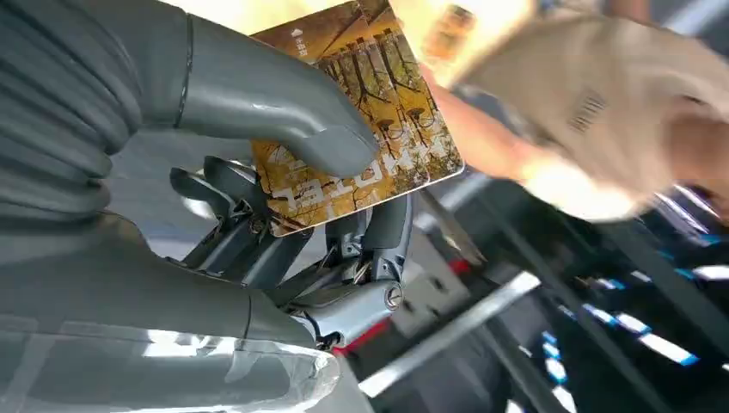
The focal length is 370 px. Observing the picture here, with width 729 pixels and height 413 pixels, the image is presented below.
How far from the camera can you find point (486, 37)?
555 millimetres

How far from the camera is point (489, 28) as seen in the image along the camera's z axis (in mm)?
542

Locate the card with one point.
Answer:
(401,103)
